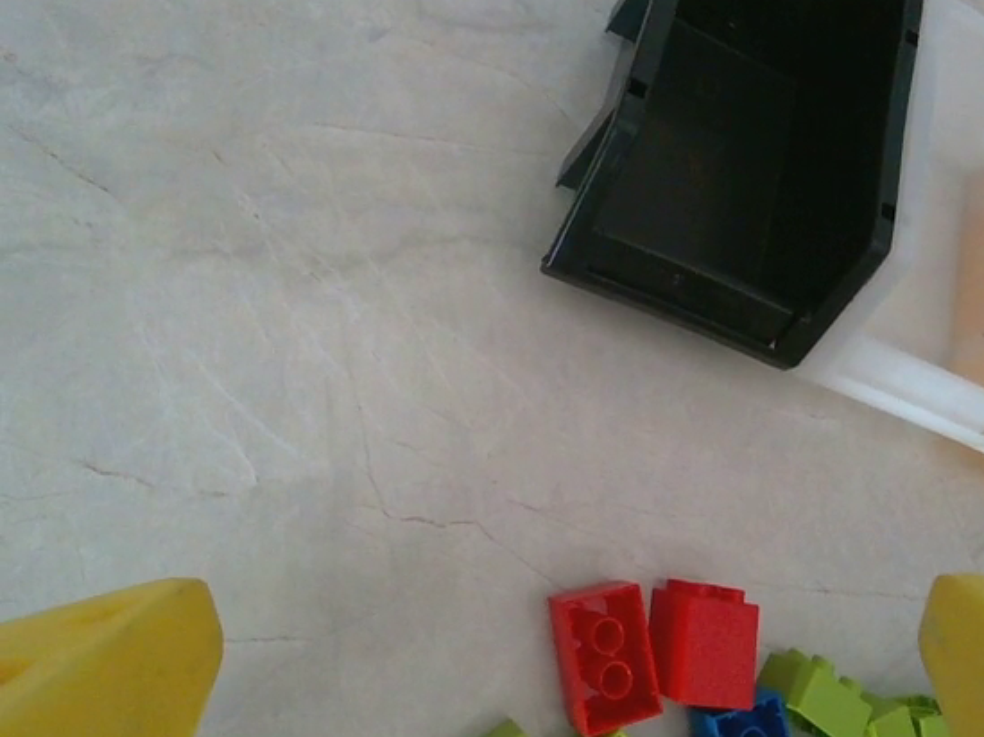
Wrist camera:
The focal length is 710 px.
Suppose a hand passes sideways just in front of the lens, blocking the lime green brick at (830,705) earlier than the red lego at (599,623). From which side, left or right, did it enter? right
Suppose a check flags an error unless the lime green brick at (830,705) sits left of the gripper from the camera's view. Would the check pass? no
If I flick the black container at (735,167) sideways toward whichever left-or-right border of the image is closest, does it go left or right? right
